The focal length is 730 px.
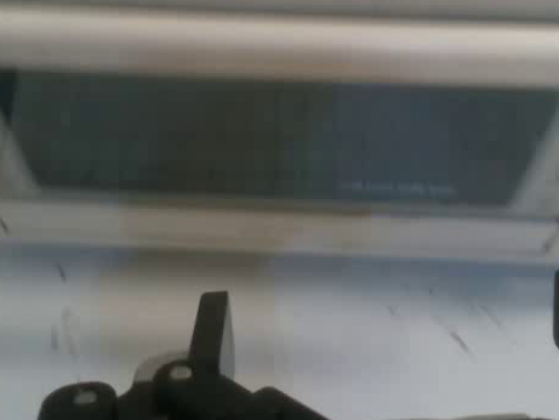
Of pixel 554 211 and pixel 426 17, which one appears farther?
pixel 554 211

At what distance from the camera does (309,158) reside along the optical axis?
1.490 feet

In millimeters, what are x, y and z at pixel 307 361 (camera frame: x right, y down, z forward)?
(20, 108, 532)

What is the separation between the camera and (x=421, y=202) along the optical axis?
1.617 feet

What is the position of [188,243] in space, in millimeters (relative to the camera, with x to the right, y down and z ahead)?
(-69, 25, 553)

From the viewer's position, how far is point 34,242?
57.1 cm

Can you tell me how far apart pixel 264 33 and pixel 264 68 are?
1.5cm

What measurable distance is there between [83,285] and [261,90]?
0.820 ft

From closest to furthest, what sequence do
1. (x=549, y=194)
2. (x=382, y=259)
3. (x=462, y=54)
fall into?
(x=462, y=54)
(x=549, y=194)
(x=382, y=259)

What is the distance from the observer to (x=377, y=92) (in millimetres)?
393

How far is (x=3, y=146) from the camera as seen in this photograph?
17.72 inches

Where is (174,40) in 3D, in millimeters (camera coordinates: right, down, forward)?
(-44, -70, 300)

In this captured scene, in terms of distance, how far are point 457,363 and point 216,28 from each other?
33.3 centimetres

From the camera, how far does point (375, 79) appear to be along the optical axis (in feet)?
1.021

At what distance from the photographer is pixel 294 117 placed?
41.5 cm

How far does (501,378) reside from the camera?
0.528 meters

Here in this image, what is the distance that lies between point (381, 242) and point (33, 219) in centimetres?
25.4

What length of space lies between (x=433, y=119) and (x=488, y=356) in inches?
8.14

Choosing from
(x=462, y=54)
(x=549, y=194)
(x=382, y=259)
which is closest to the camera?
(x=462, y=54)

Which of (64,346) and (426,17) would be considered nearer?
(426,17)

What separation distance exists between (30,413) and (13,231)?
0.433 ft

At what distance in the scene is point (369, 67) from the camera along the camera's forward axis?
0.305 metres

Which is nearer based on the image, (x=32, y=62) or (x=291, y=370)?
(x=32, y=62)
